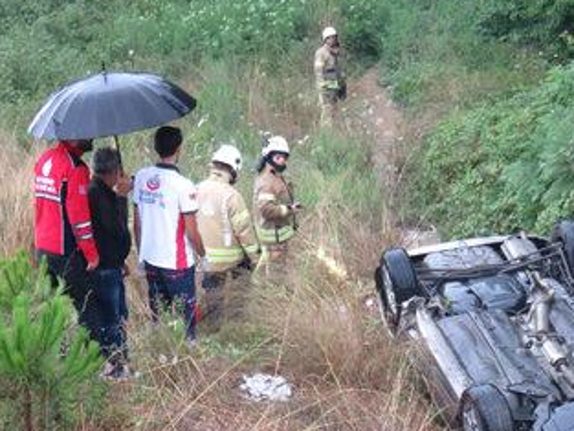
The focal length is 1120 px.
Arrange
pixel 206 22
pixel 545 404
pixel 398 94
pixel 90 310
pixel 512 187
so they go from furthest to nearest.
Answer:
pixel 206 22 > pixel 398 94 > pixel 512 187 > pixel 90 310 > pixel 545 404

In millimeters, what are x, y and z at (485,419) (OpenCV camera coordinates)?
(988, 1016, 5476)

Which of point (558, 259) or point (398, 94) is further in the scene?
point (398, 94)

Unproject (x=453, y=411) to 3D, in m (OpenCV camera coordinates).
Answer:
(0.91, 1.07, 6.02)

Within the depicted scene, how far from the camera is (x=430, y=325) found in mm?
6838

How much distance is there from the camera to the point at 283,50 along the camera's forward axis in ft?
60.9

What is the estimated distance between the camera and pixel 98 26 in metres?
21.0

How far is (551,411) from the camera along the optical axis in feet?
18.8

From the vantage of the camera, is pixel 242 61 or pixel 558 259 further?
pixel 242 61

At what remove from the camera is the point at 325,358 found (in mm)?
6852

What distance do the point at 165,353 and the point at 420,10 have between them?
15519mm

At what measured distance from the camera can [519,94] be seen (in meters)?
13.3

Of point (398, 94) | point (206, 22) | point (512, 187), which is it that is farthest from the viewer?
point (206, 22)

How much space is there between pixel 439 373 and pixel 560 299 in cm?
110

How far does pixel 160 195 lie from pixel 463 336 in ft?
7.00

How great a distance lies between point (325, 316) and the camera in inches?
280

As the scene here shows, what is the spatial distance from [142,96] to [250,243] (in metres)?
1.64

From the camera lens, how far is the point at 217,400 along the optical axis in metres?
5.96

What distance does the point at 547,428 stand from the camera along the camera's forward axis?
5569 mm

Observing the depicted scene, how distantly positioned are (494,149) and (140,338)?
5788mm

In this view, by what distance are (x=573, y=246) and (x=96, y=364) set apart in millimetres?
3461

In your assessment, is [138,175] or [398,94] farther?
[398,94]

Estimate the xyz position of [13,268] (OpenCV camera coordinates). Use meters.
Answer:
(-1.35, 0.27, 5.65)
